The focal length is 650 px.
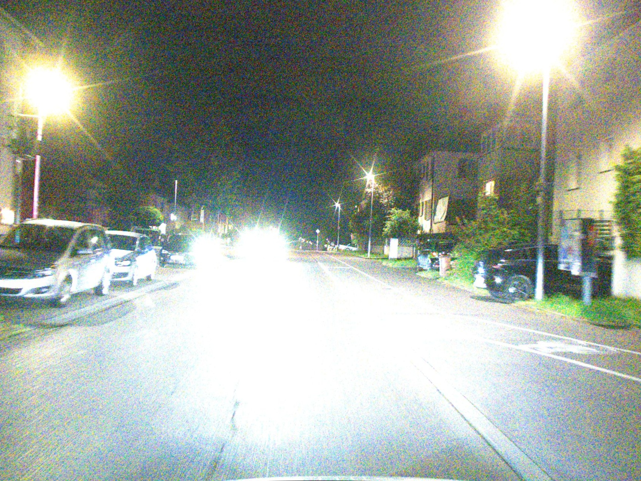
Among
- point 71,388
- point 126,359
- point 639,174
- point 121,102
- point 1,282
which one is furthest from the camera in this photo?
point 121,102

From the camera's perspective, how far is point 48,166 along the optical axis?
36.6 meters

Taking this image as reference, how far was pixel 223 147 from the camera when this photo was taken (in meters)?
39.9

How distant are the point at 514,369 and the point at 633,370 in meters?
1.42

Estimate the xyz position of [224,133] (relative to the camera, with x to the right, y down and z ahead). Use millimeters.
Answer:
(-5544, -5905, 37286)

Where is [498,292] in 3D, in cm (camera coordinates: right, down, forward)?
(494, 136, 1796)

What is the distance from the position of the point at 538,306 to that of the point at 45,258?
1052cm

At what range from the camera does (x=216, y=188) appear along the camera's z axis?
3714 centimetres

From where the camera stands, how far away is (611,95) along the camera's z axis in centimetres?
2071

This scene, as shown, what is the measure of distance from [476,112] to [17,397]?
48.8 meters

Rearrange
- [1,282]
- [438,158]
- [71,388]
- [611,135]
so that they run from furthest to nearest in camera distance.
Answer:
1. [438,158]
2. [611,135]
3. [1,282]
4. [71,388]

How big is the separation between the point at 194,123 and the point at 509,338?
31701 mm

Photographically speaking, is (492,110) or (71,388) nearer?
(71,388)

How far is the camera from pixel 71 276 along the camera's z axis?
513 inches

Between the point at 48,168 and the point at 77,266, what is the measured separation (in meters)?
26.2

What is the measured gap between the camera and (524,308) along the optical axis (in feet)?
48.7

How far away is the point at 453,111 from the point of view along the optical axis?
51.5 m

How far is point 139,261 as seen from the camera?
18.2m

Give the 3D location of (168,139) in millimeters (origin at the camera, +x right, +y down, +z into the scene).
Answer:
(-8744, -5535, 37192)

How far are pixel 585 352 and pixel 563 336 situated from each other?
1507 mm

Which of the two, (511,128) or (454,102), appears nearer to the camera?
(511,128)

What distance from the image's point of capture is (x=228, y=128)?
37.4 meters

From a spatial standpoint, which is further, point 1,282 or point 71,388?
point 1,282
